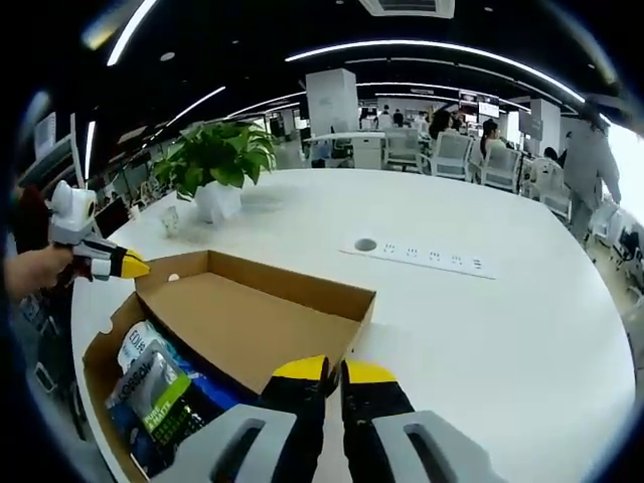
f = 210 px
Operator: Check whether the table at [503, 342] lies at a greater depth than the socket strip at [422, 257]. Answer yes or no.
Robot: No.
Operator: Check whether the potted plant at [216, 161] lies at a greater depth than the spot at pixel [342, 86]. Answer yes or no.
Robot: No.
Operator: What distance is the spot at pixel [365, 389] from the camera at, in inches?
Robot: 3.0
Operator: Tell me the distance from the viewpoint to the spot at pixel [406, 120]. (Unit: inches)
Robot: 191.2
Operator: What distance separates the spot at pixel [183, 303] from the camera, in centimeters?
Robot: 21.4
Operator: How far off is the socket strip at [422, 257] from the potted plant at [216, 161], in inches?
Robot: 20.8
